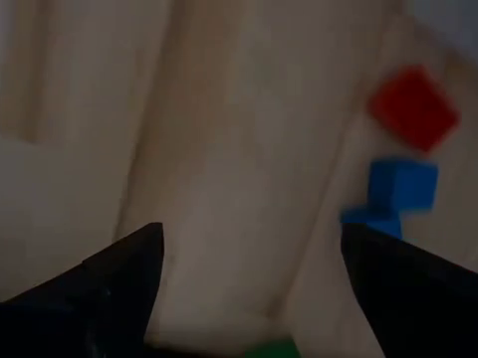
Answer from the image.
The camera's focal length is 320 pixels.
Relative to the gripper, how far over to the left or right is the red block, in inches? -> right by 4.3
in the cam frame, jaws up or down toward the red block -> up
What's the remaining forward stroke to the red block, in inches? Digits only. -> 4.6
